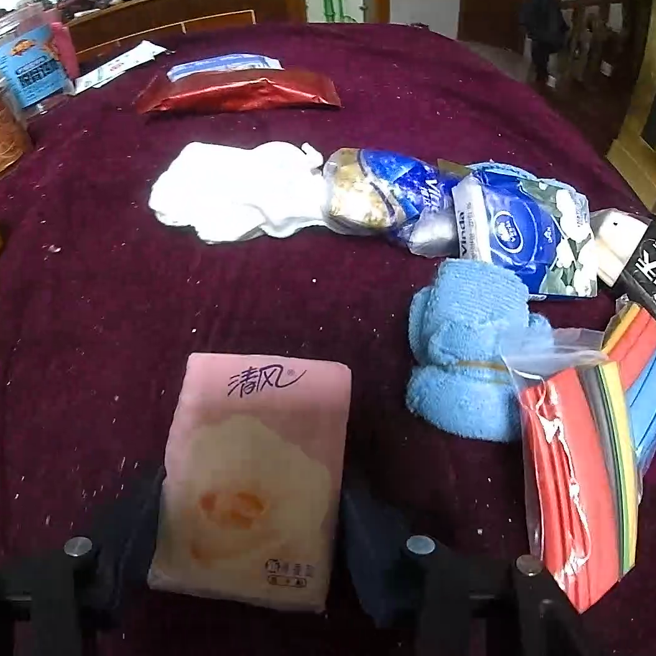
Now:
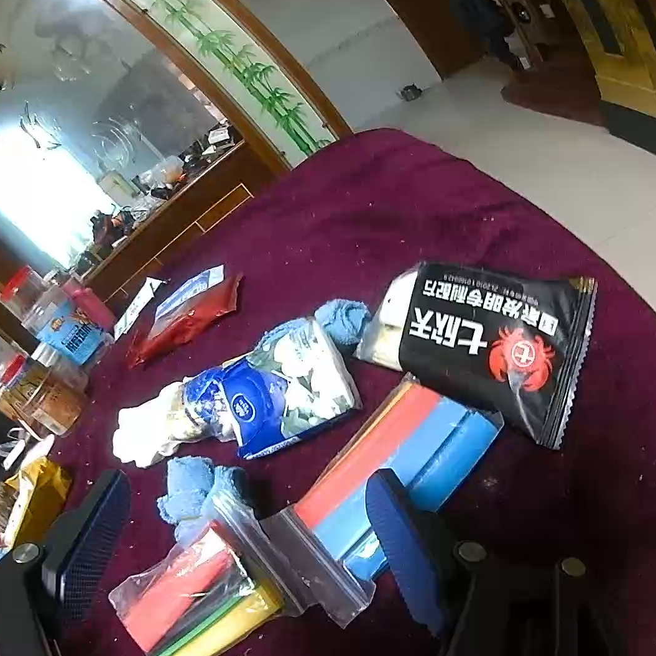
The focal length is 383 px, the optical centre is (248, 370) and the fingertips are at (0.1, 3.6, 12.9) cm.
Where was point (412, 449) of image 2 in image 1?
out of view
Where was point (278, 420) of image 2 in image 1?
[544, 269]
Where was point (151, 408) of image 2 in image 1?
[270, 157]
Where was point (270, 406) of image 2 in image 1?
[541, 250]
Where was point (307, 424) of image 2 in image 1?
[563, 289]
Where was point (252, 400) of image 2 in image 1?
[523, 231]
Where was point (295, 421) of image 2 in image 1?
[556, 280]
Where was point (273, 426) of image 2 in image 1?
[540, 273]
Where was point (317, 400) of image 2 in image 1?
[578, 272]
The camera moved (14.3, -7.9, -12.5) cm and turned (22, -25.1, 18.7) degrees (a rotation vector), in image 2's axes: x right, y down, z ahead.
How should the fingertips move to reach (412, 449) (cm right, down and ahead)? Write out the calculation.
Same point in image 1: out of view, so can't triangulate
Depth ≈ 14.0 cm
Right of the camera ≈ 6.5 cm
Down from the camera ≈ 3.1 cm
From the fingertips = (right, down, depth) − fingertips = (6.5, 3.1, 14.0) − (0.1, 3.6, 12.9) = (6.4, -0.5, 1.1) cm
Between the fingers? no
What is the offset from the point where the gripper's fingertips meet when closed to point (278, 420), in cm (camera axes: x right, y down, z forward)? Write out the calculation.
Same point in image 1: (544, 269)
Lens distortion: too large to triangulate
Depth ≈ 20.4 cm
Right of the camera = (x − centre x) × depth / focal length = (278 − 248) × 20.4 / 383 = 1.6 cm
Down from the camera = (y − centre y) × depth / focal length = (420 − 370) × 20.4 / 383 = 2.7 cm
From the fingertips = (right, down, depth) − fingertips = (1.6, 2.7, 20.4) − (0.1, 3.6, 12.9) = (1.5, -0.9, 7.5) cm
Between the fingers? no
